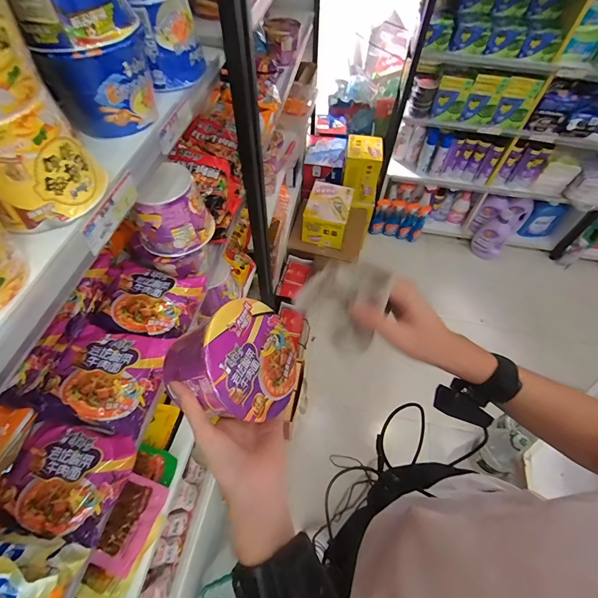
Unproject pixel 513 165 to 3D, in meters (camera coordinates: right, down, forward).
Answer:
(1.050, -0.655, 1.672)

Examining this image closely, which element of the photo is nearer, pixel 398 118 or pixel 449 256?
pixel 398 118

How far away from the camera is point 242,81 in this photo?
666 mm

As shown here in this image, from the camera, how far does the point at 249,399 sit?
353mm

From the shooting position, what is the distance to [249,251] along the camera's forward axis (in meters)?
1.12

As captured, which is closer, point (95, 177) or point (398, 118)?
point (95, 177)

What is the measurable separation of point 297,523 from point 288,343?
1173 millimetres

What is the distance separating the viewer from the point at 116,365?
0.52 m

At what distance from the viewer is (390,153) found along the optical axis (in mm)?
1882

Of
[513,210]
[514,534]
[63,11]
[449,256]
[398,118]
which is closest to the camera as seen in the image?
[514,534]

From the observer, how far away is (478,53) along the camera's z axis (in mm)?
1387

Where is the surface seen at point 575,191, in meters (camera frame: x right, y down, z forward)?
(1.315, -0.511, 1.623)

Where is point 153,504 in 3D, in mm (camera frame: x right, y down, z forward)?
(-308, 437, 726)

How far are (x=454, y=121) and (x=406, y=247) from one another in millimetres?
728

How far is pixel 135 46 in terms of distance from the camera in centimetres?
40.5

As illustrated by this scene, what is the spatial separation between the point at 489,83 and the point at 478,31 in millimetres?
196

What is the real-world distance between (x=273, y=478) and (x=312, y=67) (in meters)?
1.89

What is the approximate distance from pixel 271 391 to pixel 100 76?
411mm

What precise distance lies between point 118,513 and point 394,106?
212.9cm

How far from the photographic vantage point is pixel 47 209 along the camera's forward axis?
353mm

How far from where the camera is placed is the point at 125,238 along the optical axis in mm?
647

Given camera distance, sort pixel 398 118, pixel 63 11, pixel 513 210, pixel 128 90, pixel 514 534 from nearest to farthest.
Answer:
pixel 514 534 → pixel 63 11 → pixel 128 90 → pixel 398 118 → pixel 513 210

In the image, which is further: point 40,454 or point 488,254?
point 488,254
